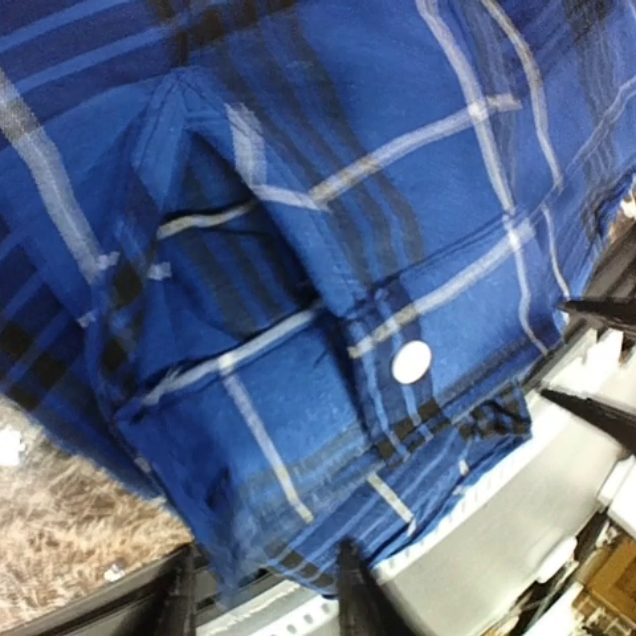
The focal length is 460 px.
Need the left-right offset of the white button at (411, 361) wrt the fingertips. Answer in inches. 1.6 in right
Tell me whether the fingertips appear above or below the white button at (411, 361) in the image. below
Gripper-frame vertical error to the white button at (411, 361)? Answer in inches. 1.1 in up
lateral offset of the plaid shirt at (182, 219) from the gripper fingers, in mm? 19 mm left
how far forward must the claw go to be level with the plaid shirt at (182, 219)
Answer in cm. 3.3 cm
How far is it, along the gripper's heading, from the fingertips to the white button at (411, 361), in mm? 44 mm
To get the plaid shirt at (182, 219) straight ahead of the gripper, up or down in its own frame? up
